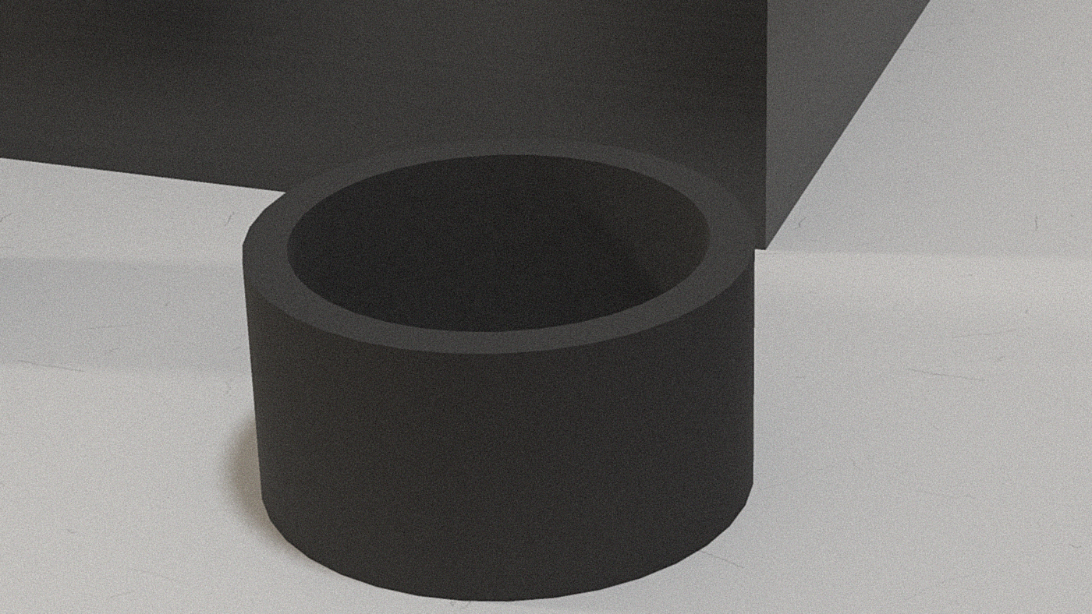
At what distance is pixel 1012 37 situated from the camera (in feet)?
2.359

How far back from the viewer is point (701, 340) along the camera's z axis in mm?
477

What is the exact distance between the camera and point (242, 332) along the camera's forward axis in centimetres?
57.8

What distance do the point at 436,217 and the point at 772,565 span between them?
100 millimetres

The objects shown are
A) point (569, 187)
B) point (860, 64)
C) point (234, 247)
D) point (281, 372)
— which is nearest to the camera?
point (281, 372)

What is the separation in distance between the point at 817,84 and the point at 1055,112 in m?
0.073

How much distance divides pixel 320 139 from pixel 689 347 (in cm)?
18.1

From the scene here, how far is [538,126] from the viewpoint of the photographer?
613mm

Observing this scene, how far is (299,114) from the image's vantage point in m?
0.632

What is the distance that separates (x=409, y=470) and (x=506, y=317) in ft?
0.274

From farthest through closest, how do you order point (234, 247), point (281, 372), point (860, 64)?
1. point (860, 64)
2. point (234, 247)
3. point (281, 372)

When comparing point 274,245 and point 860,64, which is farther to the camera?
point 860,64

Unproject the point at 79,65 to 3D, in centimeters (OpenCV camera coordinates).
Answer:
(-10.8, -5.6, 64.7)

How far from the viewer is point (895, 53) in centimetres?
71.1

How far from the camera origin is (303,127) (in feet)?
2.079

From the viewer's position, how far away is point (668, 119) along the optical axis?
0.602m

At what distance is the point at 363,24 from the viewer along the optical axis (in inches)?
24.29

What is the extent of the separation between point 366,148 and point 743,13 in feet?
0.318

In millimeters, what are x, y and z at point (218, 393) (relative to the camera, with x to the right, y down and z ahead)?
(-65, 17, 554)

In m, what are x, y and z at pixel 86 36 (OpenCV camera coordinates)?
(-0.105, -0.062, 0.643)

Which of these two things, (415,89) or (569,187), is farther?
(415,89)

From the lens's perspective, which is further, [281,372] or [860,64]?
[860,64]
